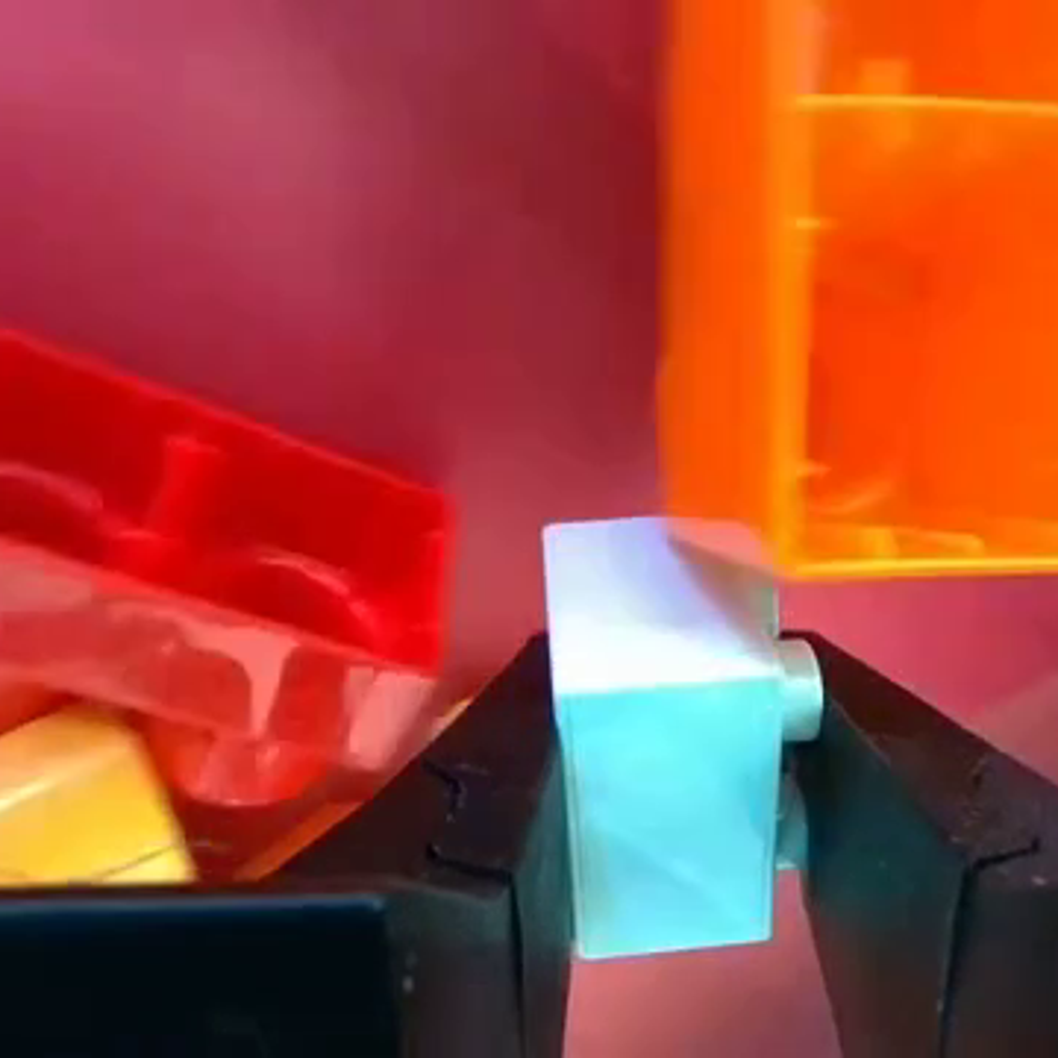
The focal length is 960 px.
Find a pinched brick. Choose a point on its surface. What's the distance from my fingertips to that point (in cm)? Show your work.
Where the fingertips would meet: at (696, 687), depth ≈ 10.9 cm
Pinched brick: at (662, 733), depth ≈ 8.5 cm
Forward = object depth - fingertip depth = 8.5 - 10.9 = -2.4 cm
Right of the fingertips ≈ -0.5 cm
Down from the fingertips ≈ 0.0 cm
Straight-line distance = sqrt(forward^2 + right^2 + down^2) = sqrt((-2.4)^2 + (-0.5)^2 + 0.0^2) = 2.5 cm
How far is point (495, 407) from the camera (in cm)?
12.4
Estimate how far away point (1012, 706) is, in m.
0.168
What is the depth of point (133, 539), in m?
0.099
